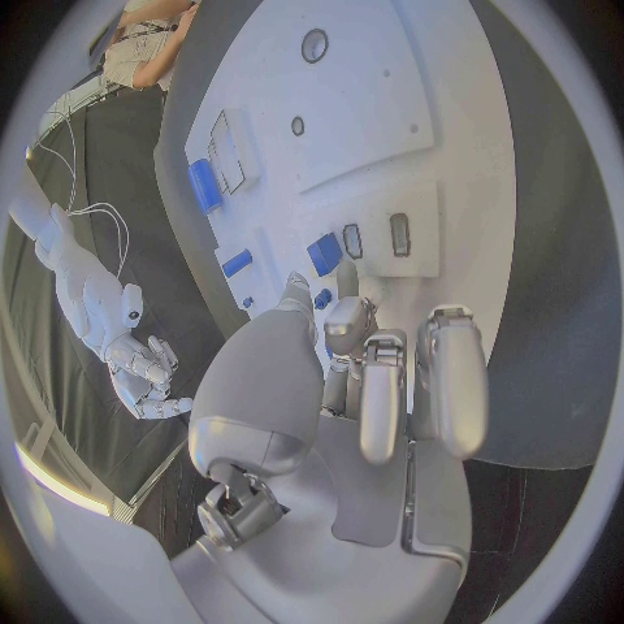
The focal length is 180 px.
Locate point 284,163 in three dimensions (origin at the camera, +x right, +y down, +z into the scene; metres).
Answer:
(-0.027, -0.108, 0.133)

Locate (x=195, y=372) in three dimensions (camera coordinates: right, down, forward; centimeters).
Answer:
(-75.9, 29.4, 95.6)

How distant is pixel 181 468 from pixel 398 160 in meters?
1.283

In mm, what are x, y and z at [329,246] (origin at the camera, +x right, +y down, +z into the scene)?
(12, -43, 132)

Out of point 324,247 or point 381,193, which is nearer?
point 381,193

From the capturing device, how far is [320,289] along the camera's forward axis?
0.187 meters

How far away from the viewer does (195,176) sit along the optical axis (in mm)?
179

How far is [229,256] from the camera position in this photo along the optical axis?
0.834 ft

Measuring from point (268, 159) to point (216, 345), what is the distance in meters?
1.155

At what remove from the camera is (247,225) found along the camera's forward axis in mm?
207

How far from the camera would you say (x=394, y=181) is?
0.308 ft

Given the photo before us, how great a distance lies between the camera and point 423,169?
80 mm

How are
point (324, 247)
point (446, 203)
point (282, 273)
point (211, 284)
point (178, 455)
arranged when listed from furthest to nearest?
point (178, 455) → point (211, 284) → point (282, 273) → point (324, 247) → point (446, 203)

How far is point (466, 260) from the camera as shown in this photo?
0.088 m

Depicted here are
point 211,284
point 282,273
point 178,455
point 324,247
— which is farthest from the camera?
point 178,455

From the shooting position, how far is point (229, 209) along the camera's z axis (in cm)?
21.6

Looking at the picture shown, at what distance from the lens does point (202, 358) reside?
0.993 meters

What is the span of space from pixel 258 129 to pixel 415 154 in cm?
14.1

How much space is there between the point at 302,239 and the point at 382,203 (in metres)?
0.085

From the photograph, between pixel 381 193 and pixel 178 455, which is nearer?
pixel 381 193

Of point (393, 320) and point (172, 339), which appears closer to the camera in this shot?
point (393, 320)

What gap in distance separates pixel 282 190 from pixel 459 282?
0.528ft
